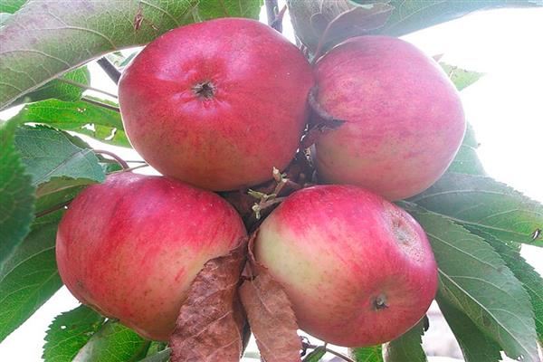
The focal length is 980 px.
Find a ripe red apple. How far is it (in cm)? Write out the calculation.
Pixel: (216, 103)
Opposite edges: (122, 114), (309, 90)
Span in the image = sqrt((309 - 122)^2 + (114 - 90)^2) = 189 px
Physical span: about 7.1 cm
Distance = focal length * physical span / span in the image = 980 * 7.1 / 189 = 36.8 cm
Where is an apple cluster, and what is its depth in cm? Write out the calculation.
Pixel: (237, 145)
Opposite edges: (63, 217), (458, 145)
Span in the image = sqrt((458 - 63)^2 + (217 - 145)^2) = 402 px
Physical span: about 15.1 cm
Distance = focal length * physical span / span in the image = 980 * 15.1 / 402 = 36.8 cm
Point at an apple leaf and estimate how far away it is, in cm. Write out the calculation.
Pixel: (78, 119)
Opposite edges: (23, 108), (123, 128)
Span in the image = sqrt((123 - 23)^2 + (128 - 108)^2) = 102 px
Physical span: about 4.8 cm
Distance = focal length * physical span / span in the image = 980 * 4.8 / 102 = 46.1 cm
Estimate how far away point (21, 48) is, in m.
0.359
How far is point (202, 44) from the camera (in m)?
0.372
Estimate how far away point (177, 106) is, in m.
0.367
